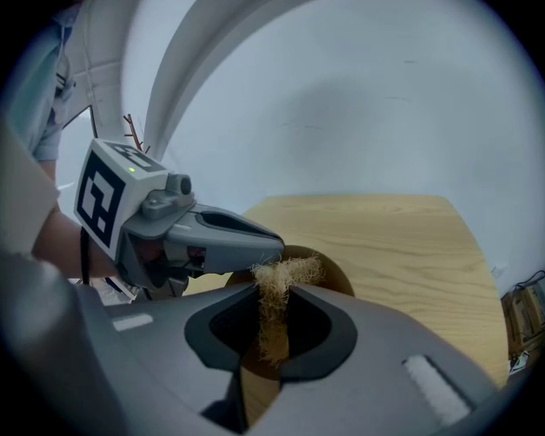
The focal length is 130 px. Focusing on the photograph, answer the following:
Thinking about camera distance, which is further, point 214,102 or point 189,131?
point 189,131

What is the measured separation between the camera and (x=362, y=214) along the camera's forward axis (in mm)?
245

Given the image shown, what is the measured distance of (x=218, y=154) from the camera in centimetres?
56.2

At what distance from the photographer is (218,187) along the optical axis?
2.332 ft

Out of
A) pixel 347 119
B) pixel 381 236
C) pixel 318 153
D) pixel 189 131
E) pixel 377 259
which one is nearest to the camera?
pixel 377 259

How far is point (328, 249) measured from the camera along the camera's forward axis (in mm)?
208

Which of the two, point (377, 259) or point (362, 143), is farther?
point (362, 143)

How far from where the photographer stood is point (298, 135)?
0.34 m

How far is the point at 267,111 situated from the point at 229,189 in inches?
16.82

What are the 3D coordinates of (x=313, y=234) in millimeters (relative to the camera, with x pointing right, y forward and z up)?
(82, 256, -32)

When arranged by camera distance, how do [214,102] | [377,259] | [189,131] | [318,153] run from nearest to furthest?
1. [377,259]
2. [318,153]
3. [214,102]
4. [189,131]

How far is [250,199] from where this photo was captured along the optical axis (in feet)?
1.99

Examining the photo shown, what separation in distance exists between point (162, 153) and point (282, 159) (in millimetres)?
1327

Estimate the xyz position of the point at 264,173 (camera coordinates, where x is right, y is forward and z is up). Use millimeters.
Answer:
(-30, 478, 168)

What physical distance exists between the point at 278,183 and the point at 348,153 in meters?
0.25

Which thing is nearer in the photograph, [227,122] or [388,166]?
[388,166]

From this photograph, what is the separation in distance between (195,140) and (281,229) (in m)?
0.70

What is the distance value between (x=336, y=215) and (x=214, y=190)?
2.349 feet

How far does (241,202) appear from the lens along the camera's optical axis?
2.176 ft

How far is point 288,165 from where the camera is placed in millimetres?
409

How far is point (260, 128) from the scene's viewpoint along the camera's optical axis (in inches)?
15.09

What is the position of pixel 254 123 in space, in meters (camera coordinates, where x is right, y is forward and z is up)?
(-0.062, 0.384, 0.317)

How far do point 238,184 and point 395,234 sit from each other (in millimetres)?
592
